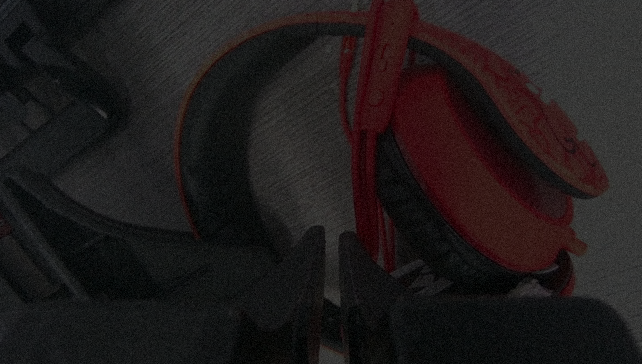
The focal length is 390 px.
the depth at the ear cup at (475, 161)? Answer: That's 11.8 centimeters.
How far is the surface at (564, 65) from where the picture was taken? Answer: The camera is 16.4 centimeters from the surface at (564, 65).
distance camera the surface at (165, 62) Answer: Roughly 23.4 centimeters from the viewpoint.
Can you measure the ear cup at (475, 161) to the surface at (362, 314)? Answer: About 7.1 centimeters apart.
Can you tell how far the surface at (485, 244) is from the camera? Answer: The depth is 12.2 centimeters.
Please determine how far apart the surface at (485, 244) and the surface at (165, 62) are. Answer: Just about 20.4 centimeters.
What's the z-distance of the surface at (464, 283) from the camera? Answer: It's about 13.3 centimeters away.
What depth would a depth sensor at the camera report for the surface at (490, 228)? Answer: It's about 12.1 centimeters away.
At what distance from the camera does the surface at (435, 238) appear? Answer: I'd say 12.7 centimeters.
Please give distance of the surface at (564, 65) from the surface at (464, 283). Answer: About 10.7 centimeters apart.
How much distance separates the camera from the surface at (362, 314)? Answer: It's about 6.9 centimeters away.
